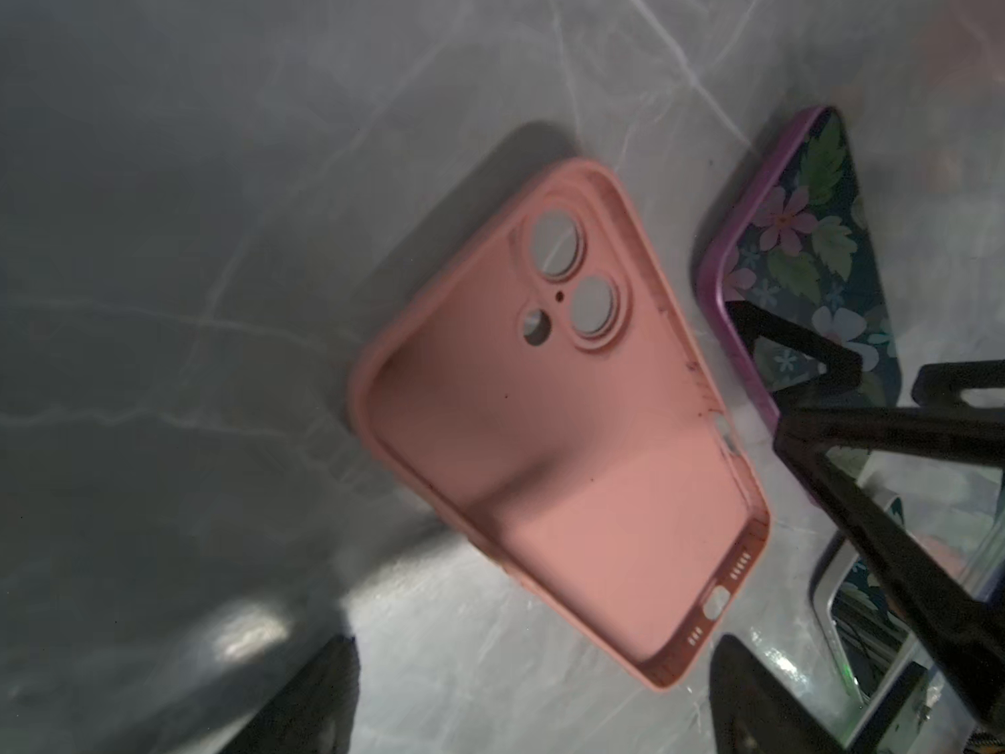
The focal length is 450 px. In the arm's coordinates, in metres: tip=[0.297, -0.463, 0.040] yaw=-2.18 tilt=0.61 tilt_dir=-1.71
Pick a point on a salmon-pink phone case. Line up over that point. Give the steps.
Salmon-pink phone case: at (561, 444)
Spot straight below the gripper: (482, 601)
Offset right in the image ~ 0.023 m
Offset up in the image ~ 0.035 m
Image right, in the arm's axes = (cos(yaw), sin(yaw)) = (cos(-2.18), sin(-2.18)) = (-0.572, -0.820)
Image up, in the arm's axes = (-sin(yaw), cos(yaw)) = (0.820, -0.572)
Move = offset right * image right + offset up * image up = 0.023 * (-0.572, -0.820) + 0.035 * (0.820, -0.572) = (0.016, -0.039) m
New position = tip + move = (0.297, -0.463) + (0.016, -0.039) = (0.313, -0.502) m
Distance to move = sqrt(0.016**2 + (-0.039)**2) = 0.042 m
Already lined up (within 0.02 m)? 0.042 >= 0.02, so no
